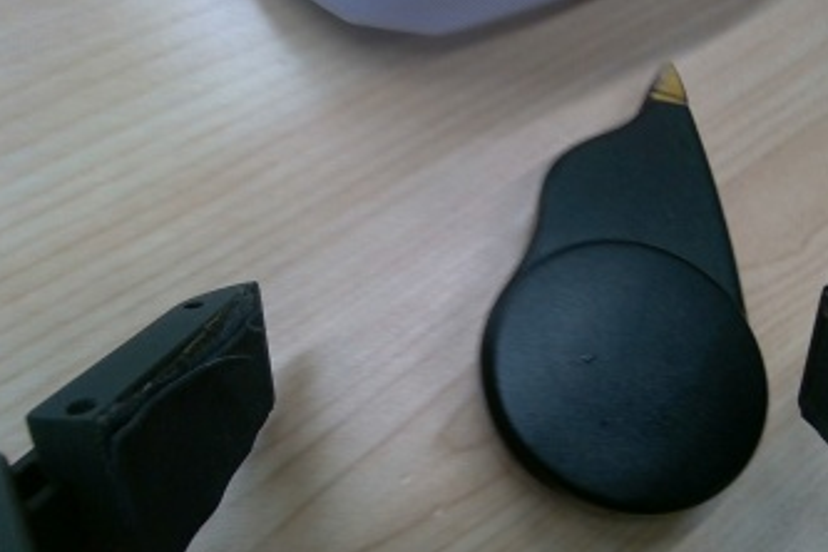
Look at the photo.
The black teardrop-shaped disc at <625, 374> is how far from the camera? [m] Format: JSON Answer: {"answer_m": 0.088}
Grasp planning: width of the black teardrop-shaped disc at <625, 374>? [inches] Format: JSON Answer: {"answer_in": 1.8}
